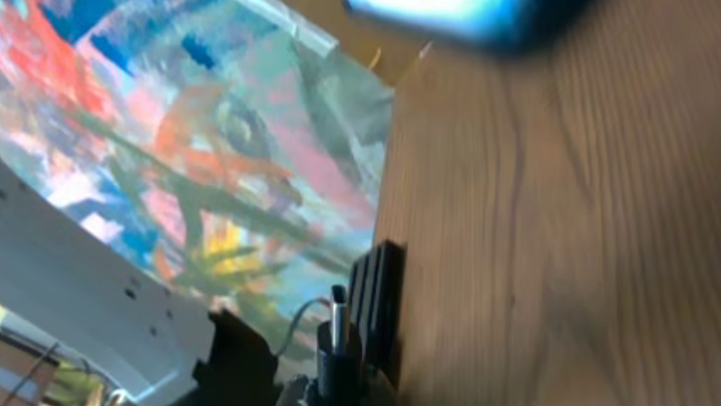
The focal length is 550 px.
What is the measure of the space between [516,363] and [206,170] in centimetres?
84.2

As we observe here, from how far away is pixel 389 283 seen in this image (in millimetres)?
519

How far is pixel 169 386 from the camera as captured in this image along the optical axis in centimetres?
33.2

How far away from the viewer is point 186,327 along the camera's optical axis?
1.128 ft

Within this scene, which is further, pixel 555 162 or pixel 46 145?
pixel 46 145

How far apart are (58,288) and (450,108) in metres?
0.46

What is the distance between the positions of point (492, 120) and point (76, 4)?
0.69m

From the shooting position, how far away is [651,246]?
0.31 meters

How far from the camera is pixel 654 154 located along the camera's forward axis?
0.34 meters

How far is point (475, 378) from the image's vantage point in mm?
375

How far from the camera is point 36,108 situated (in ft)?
3.30

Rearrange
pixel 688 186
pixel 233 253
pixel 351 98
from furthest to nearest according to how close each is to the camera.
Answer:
1. pixel 233 253
2. pixel 351 98
3. pixel 688 186

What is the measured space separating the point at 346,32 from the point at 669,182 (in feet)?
1.88

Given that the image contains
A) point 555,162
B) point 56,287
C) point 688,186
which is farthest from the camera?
point 555,162

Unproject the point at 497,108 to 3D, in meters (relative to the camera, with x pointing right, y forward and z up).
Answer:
(0.130, 0.537, 0.090)

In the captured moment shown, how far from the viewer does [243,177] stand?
1.07 metres

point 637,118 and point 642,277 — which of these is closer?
point 642,277

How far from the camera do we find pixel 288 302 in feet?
4.51

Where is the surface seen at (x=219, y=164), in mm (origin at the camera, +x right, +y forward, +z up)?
(-275, 1053, 75)

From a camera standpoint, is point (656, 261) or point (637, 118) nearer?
point (656, 261)

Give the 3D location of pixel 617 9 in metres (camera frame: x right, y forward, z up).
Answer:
(0.203, 0.452, 0.154)

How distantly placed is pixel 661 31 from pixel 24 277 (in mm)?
435

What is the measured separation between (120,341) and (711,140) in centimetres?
35.5
